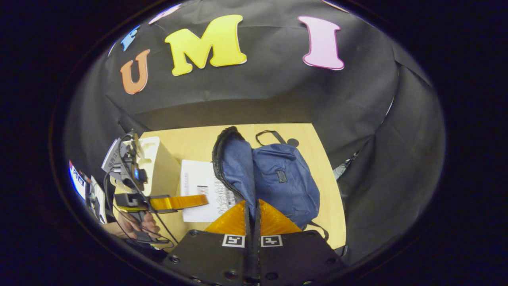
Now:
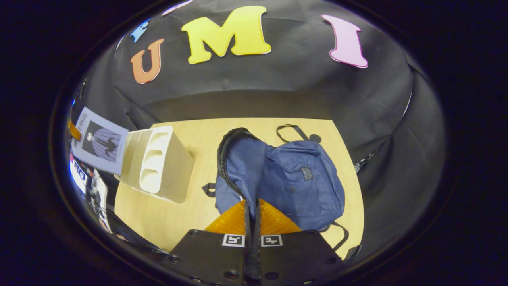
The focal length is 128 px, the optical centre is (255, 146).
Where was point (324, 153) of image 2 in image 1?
[299, 157]
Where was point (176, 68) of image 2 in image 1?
[162, 80]
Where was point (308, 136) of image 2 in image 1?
[285, 140]
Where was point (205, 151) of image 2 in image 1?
[191, 158]
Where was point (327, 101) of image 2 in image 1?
[304, 106]
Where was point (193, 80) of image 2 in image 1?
[177, 91]
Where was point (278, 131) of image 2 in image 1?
[258, 137]
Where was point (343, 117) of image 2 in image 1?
[322, 120]
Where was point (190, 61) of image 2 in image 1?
[174, 73]
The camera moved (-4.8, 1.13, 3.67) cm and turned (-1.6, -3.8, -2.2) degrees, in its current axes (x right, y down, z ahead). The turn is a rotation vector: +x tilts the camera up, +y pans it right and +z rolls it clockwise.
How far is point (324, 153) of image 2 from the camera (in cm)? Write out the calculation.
In image 1: (299, 157)
Lens distortion: too large to triangulate
Depth ~ 36.8 cm
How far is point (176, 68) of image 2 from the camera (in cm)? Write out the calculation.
In image 1: (162, 80)
Lens distortion: too large to triangulate
Depth ~ 38.3 cm
